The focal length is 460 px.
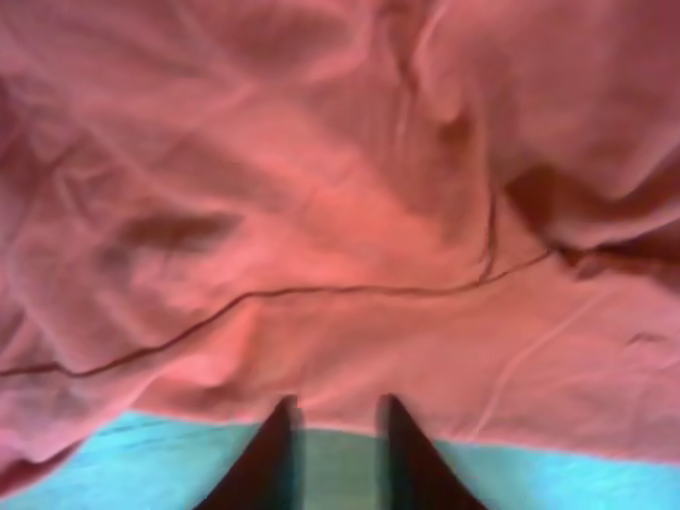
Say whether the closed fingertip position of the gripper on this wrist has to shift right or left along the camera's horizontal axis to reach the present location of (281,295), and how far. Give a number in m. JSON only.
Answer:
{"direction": "left", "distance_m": 0.020}

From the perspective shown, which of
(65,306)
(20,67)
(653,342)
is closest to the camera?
(20,67)

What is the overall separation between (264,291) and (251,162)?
0.046 metres

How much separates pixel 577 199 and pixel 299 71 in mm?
95

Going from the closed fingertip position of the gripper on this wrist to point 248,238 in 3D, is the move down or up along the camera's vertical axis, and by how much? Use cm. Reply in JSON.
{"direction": "up", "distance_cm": 3.9}

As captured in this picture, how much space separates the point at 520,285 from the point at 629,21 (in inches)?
3.30

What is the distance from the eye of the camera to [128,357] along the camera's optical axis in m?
0.165

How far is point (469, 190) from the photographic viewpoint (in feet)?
0.478

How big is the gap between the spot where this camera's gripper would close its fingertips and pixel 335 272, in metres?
0.070

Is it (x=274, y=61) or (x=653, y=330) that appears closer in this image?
(x=274, y=61)

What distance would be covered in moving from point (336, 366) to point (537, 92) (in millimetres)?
117

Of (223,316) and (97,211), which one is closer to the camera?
(97,211)

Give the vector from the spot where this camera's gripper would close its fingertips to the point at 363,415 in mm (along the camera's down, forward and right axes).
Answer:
(33, 96, 10)

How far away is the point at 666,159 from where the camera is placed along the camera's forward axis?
0.456ft

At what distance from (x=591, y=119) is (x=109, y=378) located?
0.600ft

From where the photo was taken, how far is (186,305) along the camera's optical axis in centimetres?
16.0

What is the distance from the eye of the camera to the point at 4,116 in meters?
0.127

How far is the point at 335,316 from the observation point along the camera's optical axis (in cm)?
16.7

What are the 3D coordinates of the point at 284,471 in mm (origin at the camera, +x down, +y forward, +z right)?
(39, 82, -10)

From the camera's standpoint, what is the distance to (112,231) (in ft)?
0.477

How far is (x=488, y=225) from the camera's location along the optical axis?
151mm

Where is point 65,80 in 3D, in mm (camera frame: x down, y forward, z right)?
(-48, 125, -75)

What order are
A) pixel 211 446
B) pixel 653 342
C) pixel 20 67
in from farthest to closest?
pixel 211 446 > pixel 653 342 > pixel 20 67

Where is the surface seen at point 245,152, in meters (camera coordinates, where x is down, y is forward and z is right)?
(-0.031, 0.138, -0.028)

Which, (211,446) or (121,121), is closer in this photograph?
(121,121)

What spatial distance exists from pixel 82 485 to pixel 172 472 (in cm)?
4.1

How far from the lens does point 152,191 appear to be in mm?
141
